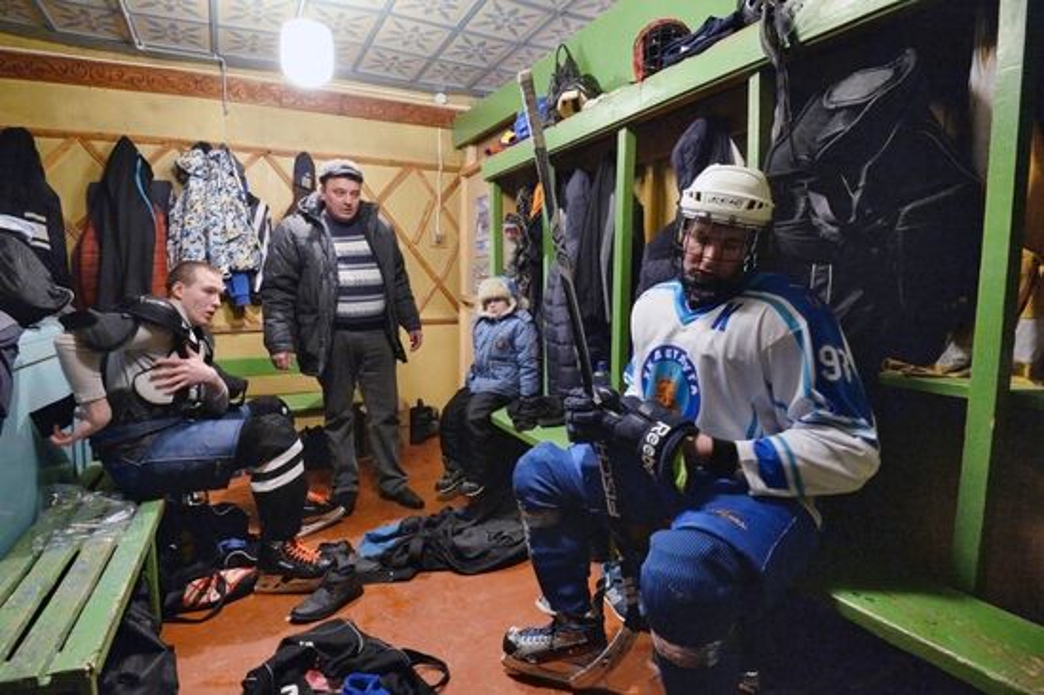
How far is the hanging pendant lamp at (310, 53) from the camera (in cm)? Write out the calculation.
Edges: (307, 17), (307, 89)
Physical span ≈ 28.1 cm
Apparent span = 89 - 17 = 72 px
Focal length ≈ 550 px
Distance = focal length * physical span / apparent span = 550 * 28.1 / 72 = 214.7 cm
